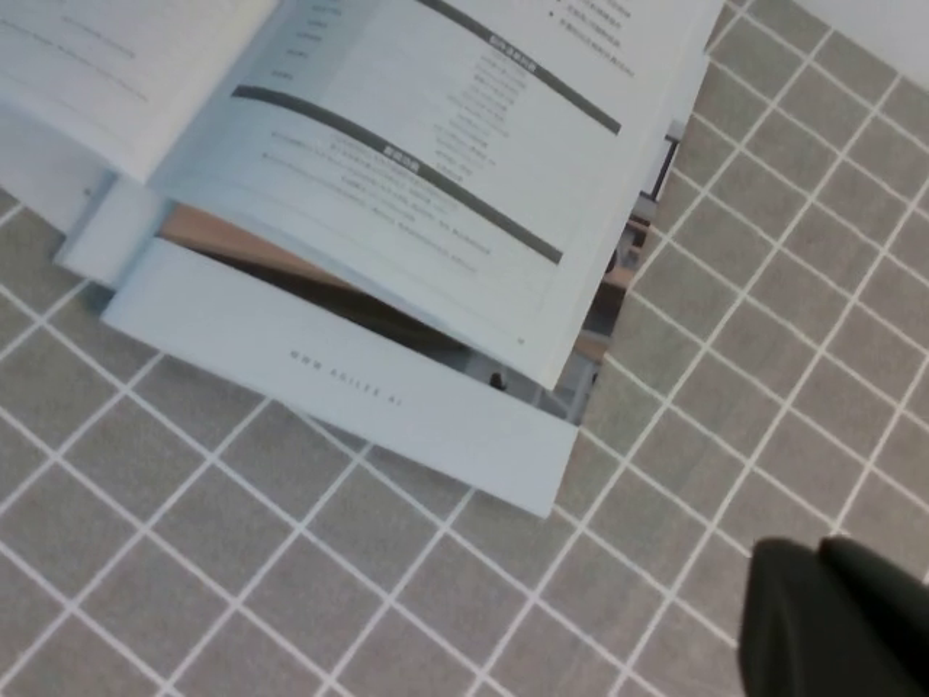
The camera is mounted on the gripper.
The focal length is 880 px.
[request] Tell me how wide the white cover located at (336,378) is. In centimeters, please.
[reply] 4.5 centimeters
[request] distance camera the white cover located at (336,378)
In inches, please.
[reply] 15.4 inches
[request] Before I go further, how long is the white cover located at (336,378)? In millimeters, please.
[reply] 211 millimeters
